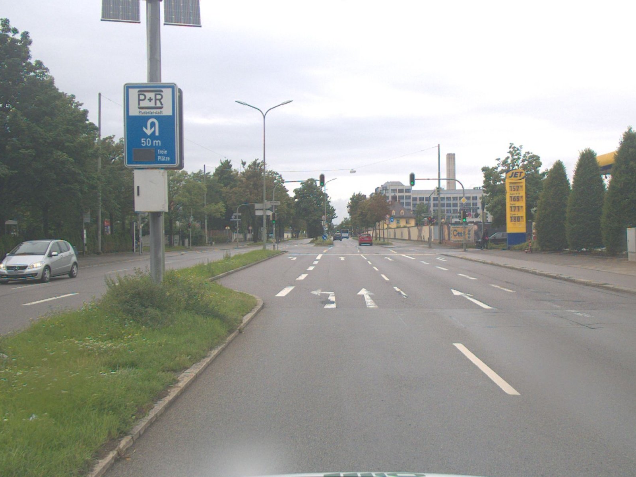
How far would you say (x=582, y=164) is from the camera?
34729mm

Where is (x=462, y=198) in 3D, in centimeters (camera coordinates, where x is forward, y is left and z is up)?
(5195, -1181, 309)

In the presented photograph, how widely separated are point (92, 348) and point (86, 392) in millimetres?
2649

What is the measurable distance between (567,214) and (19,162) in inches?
1257

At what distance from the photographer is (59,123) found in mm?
38096

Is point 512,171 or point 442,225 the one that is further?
point 442,225

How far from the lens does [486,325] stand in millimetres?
11052

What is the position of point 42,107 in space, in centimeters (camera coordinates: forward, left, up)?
(3898, 1646, 744)

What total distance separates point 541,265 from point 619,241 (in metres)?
4.47

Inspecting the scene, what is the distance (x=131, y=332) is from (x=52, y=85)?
38.5m

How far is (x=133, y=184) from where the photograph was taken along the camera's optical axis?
57.8 m

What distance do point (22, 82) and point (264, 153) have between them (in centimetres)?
1595

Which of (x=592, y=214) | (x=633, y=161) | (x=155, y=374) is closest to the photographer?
(x=155, y=374)

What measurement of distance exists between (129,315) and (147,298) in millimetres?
487

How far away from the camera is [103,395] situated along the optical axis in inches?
195

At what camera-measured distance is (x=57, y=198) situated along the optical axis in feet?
132

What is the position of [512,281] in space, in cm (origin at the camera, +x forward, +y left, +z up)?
(2119, -649, -137)

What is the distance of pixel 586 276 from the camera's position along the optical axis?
2186cm

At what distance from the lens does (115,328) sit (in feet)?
28.6

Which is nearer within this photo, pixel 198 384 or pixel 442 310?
pixel 198 384

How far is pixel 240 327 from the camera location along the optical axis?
10064 millimetres

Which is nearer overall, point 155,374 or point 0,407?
point 0,407

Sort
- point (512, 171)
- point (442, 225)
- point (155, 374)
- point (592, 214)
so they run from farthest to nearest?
point (442, 225) > point (512, 171) > point (592, 214) > point (155, 374)
